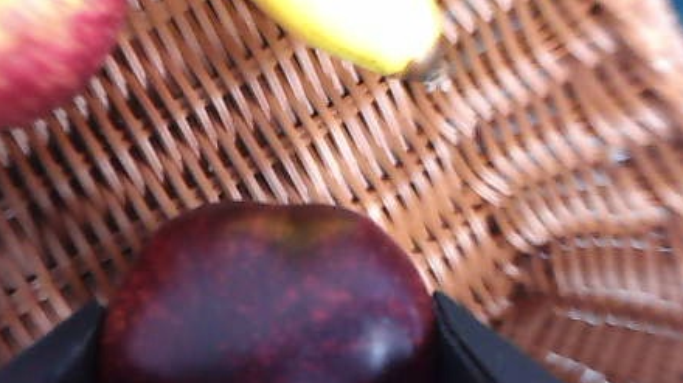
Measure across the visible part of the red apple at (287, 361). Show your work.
Actual size: about 4.9 cm
Edge pixels: (100, 361), (433, 361)
Apparent size = 433 - 100 = 333 px
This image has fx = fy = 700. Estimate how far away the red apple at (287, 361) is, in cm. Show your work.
Depth = focal length * actual size / apparent size = 700 * 4.9 / 333 = 10.3 cm
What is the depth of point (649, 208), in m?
0.16
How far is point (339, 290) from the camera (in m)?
0.10
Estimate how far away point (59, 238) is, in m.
0.17
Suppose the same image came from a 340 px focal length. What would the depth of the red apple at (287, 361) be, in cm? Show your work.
Depth = focal length * actual size / apparent size = 340 * 4.9 / 333 = 5.0 cm
